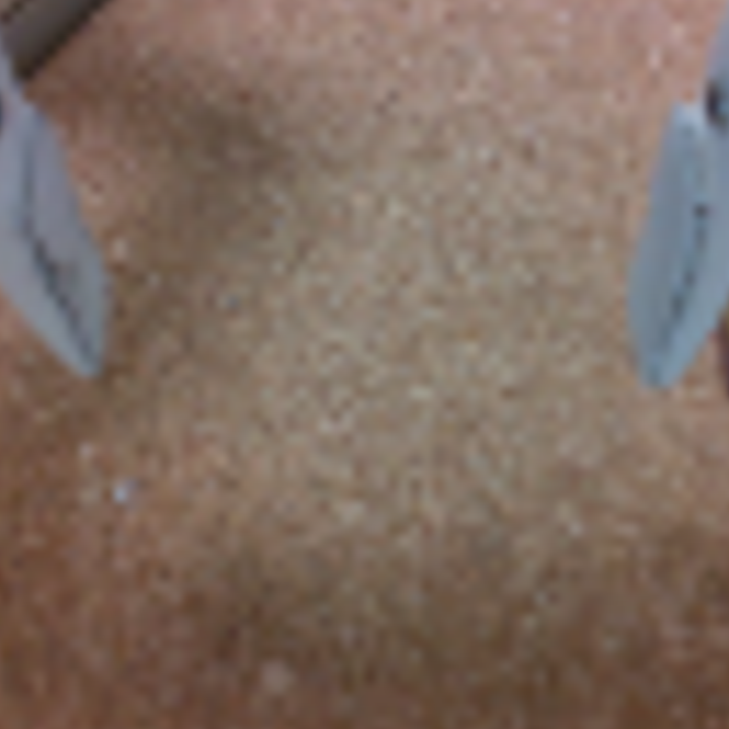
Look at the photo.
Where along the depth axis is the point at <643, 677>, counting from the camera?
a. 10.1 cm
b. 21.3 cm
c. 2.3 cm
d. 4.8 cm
b

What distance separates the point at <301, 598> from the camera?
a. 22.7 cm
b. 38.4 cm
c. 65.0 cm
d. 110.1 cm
a

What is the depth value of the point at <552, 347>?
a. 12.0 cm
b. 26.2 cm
b

